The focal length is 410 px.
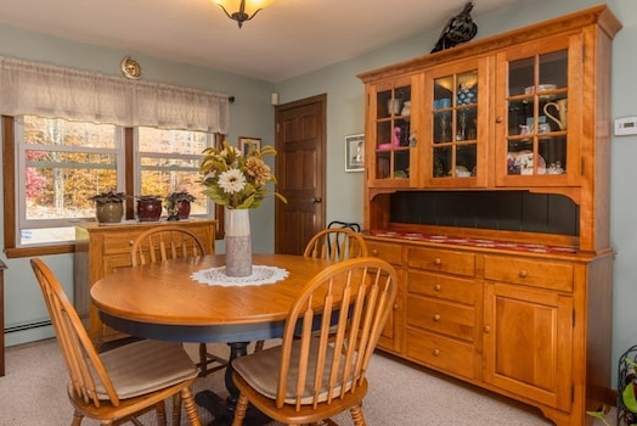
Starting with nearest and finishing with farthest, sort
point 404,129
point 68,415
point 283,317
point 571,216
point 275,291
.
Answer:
point 283,317, point 275,291, point 68,415, point 571,216, point 404,129

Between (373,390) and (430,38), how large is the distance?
255cm

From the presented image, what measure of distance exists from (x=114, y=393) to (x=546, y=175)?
2299 mm

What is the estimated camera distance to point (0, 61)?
2.90 m

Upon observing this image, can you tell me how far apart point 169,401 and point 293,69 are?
3.23 meters

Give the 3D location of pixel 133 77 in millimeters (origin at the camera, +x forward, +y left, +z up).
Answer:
(3546, 1645, 1201)

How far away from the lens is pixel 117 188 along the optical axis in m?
3.59

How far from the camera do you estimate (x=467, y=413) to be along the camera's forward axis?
2309 mm

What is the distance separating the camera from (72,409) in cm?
221

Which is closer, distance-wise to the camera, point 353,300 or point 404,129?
point 353,300

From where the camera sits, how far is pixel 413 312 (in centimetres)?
278

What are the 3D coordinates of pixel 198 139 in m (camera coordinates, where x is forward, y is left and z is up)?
(4.12, 1.22, 0.75)

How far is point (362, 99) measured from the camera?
12.2 feet

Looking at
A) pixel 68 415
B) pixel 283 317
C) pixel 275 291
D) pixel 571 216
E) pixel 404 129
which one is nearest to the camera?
pixel 283 317

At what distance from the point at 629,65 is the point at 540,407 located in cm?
190

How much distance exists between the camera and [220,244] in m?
4.25

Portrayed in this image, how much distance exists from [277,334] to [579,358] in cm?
159

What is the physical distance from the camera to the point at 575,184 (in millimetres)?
2210

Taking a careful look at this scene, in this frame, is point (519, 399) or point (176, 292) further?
point (519, 399)

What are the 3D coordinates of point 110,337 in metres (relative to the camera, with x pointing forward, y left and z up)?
(3.08, 1.60, -0.96)

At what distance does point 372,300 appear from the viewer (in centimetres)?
146

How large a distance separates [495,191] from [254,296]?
6.43ft
